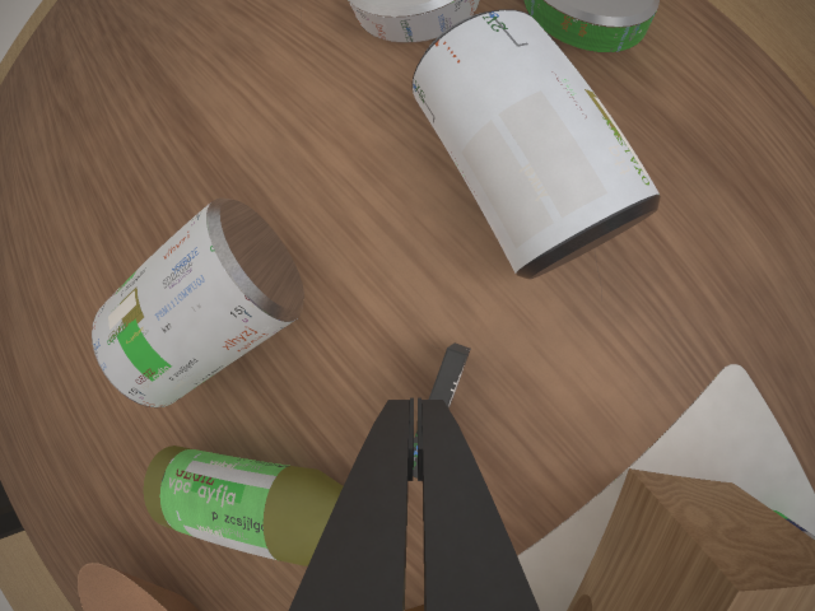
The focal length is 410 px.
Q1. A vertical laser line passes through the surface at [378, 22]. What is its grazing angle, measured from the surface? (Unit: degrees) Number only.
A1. 0

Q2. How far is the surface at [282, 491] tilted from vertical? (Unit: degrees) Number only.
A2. 38

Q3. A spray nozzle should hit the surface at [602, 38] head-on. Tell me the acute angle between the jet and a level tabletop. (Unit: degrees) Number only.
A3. 0

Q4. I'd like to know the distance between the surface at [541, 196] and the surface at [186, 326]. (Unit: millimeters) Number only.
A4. 160

